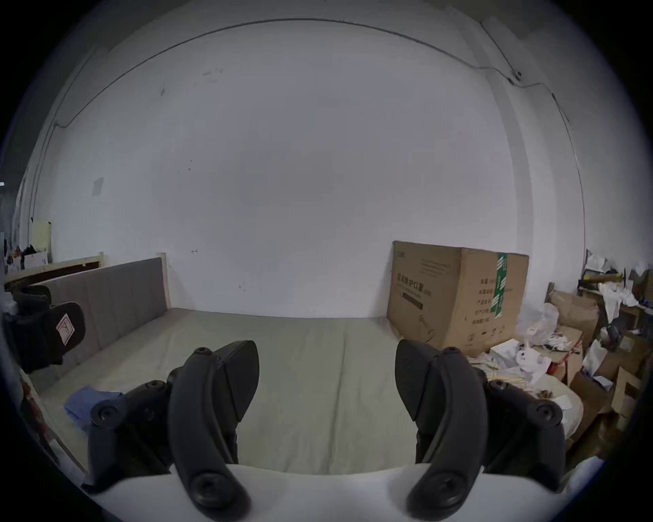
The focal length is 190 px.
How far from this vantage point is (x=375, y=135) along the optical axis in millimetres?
1052

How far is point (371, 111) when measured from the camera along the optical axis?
3.350ft

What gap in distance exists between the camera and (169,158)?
933 mm

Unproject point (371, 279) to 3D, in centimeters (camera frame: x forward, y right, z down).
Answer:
(118.1, 28.4, 11.6)

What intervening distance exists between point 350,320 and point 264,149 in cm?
116.8

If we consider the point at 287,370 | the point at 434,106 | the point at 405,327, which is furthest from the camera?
the point at 434,106

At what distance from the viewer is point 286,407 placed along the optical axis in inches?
17.81

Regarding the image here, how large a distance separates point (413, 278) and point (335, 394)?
654mm

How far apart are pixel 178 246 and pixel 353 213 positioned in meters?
1.155

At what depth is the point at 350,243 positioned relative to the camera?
113.7cm

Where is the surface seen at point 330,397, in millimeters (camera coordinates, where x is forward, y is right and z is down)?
(512, 11, 429)

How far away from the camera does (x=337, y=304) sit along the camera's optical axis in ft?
3.860

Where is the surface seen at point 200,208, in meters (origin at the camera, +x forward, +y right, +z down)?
(1.016, -0.786, -0.331)

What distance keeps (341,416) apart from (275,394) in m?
0.217

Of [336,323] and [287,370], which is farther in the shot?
[336,323]

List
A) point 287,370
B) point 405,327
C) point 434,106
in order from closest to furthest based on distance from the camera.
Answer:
point 287,370 → point 405,327 → point 434,106

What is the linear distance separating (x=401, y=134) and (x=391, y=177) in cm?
34.4

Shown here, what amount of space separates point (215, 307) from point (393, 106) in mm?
1840

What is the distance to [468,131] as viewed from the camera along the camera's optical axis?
42.09 inches

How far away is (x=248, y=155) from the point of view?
1.003 meters

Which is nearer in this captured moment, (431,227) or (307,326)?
(307,326)

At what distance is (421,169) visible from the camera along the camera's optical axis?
1.107m

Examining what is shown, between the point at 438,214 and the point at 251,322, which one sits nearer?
the point at 251,322
